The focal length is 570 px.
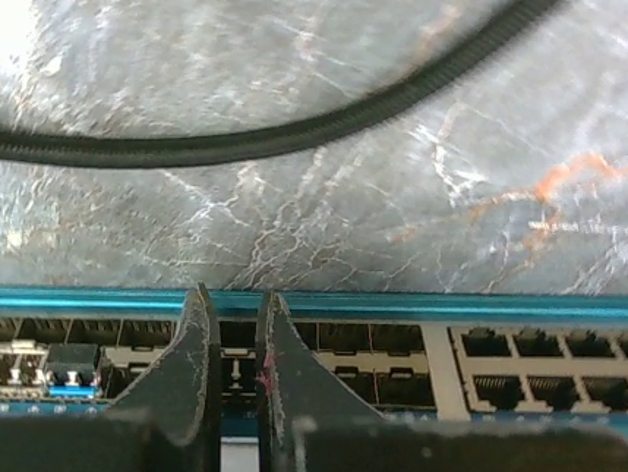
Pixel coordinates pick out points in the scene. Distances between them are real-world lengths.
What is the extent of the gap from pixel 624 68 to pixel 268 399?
3.78 inches

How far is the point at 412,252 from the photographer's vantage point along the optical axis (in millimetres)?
156

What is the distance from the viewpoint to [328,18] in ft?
0.354

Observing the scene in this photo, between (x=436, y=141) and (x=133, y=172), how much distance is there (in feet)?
0.228

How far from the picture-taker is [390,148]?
0.131m

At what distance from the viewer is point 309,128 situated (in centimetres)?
12.1

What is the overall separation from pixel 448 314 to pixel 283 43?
9.1 cm

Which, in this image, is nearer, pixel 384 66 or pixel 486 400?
pixel 384 66

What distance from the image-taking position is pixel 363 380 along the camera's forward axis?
0.490ft

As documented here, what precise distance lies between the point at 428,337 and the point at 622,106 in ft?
0.238

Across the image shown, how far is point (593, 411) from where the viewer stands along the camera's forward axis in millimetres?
149

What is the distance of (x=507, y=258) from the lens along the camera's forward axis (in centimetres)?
15.9

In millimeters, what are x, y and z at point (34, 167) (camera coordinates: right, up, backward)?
(-66, 16, -128)

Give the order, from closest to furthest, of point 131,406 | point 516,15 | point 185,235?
point 131,406 → point 516,15 → point 185,235

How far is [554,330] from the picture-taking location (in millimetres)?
165

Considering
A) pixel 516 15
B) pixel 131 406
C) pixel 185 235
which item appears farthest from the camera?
pixel 185 235

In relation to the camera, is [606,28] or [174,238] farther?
[174,238]

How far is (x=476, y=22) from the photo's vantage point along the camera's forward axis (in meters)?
0.110

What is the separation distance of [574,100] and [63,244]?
0.414ft

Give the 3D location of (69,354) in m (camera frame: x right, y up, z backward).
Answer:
(-0.060, -0.029, -0.135)

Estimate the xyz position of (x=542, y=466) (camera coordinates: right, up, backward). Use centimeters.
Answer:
(1.3, -1.3, -3.4)

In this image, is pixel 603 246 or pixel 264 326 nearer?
pixel 264 326
